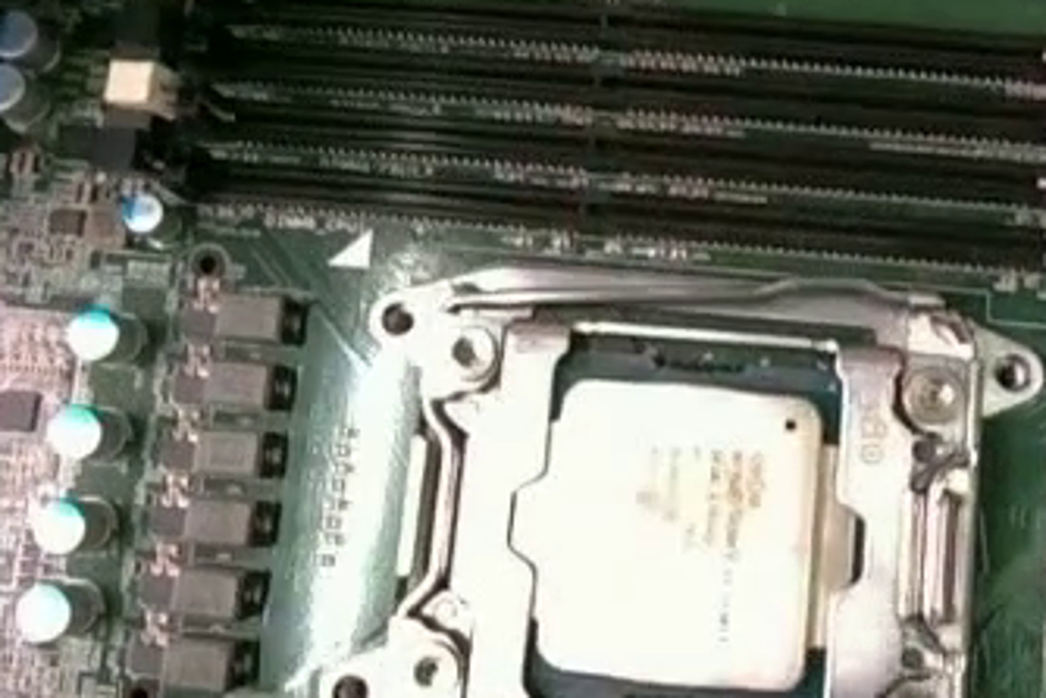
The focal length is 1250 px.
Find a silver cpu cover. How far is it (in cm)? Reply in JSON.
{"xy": [665, 536], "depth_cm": 17.8}
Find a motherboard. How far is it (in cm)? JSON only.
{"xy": [386, 386], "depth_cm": 19.1}
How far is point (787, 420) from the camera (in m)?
0.18
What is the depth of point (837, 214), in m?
0.19
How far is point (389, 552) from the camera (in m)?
0.18
